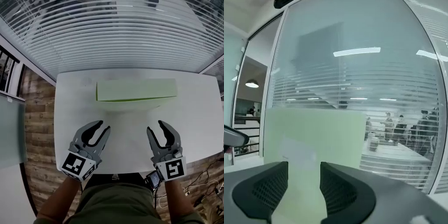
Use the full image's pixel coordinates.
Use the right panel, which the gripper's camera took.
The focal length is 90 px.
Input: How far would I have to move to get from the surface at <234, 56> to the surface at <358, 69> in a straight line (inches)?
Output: 64.0
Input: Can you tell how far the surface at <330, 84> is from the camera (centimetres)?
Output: 48.5
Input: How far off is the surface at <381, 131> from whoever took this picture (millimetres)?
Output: 416
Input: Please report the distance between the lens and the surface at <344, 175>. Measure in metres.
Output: 0.066
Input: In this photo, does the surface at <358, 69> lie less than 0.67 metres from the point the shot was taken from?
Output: Yep
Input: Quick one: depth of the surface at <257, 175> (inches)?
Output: 1.7
